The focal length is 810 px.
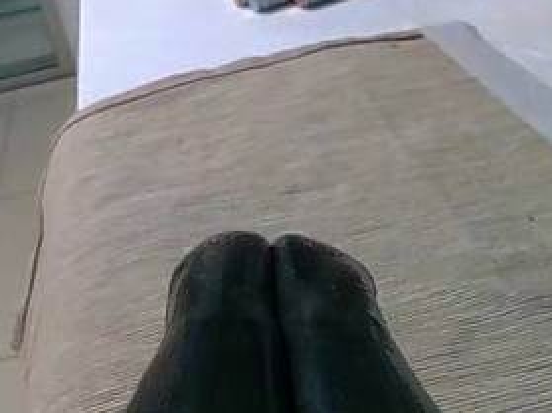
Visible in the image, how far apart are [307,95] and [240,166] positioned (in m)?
0.059

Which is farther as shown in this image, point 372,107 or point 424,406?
point 372,107

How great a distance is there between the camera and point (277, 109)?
34.1 cm

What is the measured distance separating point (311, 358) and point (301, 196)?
21.3 cm

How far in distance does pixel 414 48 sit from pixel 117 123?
0.139 meters

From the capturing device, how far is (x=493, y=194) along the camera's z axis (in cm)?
27.1

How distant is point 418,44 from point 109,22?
0.189 metres

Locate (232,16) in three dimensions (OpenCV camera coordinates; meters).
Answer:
(-0.025, -0.105, 0.444)

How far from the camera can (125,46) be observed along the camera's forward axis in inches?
17.01

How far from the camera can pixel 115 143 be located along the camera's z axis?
1.109ft

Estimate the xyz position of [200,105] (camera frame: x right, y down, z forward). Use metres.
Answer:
(-0.034, -0.045, 0.353)

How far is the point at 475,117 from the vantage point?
31.4 cm

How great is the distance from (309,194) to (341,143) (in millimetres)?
36

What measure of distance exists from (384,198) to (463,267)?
0.147 feet

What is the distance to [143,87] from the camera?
1.235ft

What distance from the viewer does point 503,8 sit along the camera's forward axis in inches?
15.87

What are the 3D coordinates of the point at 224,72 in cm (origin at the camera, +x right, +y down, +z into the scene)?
(-2.5, -6.3, 37.6)

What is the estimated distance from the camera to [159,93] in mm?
371

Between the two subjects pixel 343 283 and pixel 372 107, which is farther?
pixel 372 107

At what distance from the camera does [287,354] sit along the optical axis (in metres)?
0.075
